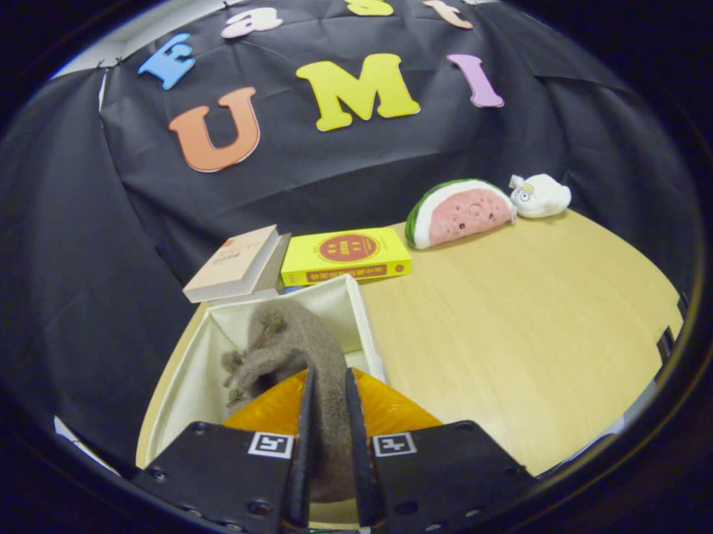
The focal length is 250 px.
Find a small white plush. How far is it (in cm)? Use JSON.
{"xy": [539, 196], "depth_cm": 48.0}
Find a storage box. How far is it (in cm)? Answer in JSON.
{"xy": [342, 307], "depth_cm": 26.9}
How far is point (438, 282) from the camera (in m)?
0.457
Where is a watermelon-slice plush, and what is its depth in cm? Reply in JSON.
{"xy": [465, 206], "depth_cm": 51.1}
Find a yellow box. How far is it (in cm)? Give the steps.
Pixel: (363, 252)
Edge pixels: (283, 262), (407, 249)
Size in the image = √((407 - 283)² + (262 - 249)²) = 125 px
Real size ≈ 27.2 cm
Distance from the camera = focal length · real size / size in the image = 250 · 27.2 / 125 = 54.4 cm
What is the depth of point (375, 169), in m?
0.758
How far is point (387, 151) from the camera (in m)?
0.728
